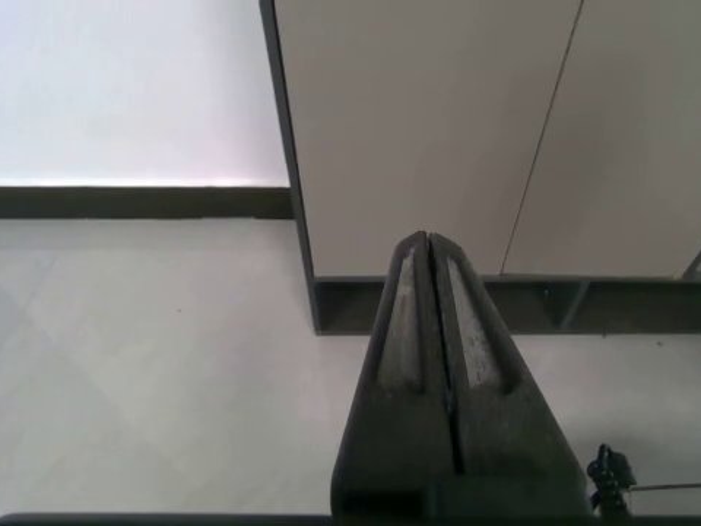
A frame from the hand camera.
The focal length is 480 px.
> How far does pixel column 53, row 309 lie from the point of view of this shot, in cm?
around 58.0 cm
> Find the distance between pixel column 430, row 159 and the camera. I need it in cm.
around 35.9 cm
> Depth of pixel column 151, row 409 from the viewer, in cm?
around 49.1 cm
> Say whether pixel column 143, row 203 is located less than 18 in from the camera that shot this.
no
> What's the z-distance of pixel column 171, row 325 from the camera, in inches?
around 22.1 in
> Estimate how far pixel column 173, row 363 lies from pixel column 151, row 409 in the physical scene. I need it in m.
around 0.054 m
